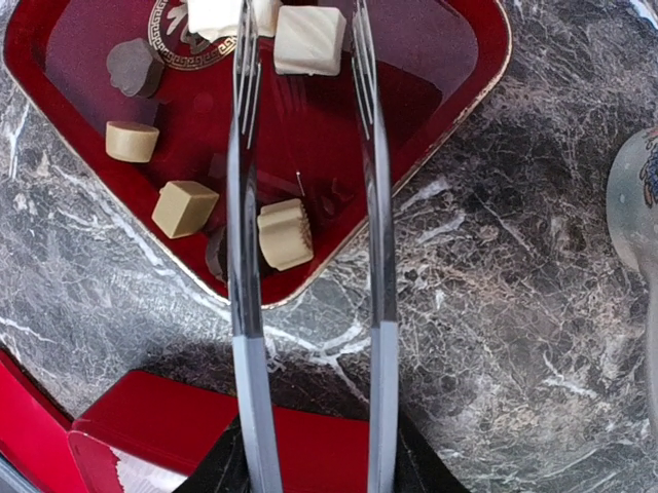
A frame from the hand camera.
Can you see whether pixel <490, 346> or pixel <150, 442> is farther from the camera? pixel <490, 346>
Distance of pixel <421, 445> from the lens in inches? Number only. 2.8
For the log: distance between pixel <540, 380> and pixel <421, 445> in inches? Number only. 5.1
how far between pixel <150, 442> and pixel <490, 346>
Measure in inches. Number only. 6.6
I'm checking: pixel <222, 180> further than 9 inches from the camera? No
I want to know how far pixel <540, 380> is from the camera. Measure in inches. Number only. 6.1
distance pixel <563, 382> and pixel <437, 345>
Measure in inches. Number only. 3.3
